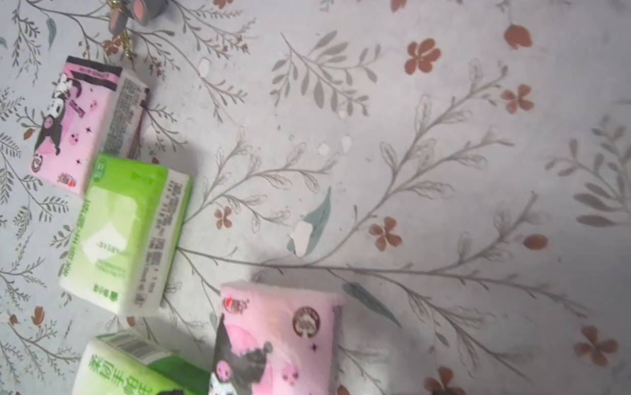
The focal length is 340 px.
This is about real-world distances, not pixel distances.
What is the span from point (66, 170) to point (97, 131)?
28 mm

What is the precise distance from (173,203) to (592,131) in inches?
7.52

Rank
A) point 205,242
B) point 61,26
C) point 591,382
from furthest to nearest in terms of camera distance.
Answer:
point 61,26 > point 205,242 > point 591,382

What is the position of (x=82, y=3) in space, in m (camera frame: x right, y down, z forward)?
(-0.178, -0.136, 0.263)

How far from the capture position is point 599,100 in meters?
0.14

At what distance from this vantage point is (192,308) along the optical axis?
0.18 m

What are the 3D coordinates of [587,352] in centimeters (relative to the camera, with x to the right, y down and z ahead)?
(9.8, 5.3, 12.5)

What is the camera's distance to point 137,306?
6.70 inches

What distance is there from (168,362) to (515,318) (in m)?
0.16

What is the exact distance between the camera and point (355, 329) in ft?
0.50

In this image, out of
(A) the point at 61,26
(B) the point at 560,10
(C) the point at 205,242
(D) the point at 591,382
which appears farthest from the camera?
(A) the point at 61,26

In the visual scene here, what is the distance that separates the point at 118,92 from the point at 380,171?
0.16 m

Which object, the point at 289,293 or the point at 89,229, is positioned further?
the point at 89,229

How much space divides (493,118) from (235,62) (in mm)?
140

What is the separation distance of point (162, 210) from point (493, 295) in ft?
0.52

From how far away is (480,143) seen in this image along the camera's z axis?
151mm

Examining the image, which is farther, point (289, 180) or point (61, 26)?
point (61, 26)

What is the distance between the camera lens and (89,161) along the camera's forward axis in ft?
0.63

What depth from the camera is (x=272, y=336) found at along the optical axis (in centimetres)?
13.3

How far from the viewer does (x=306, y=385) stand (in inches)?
4.98

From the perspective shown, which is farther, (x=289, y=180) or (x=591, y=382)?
(x=289, y=180)

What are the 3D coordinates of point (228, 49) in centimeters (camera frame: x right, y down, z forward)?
(-5.2, -8.1, 20.7)

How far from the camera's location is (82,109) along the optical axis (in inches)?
7.74
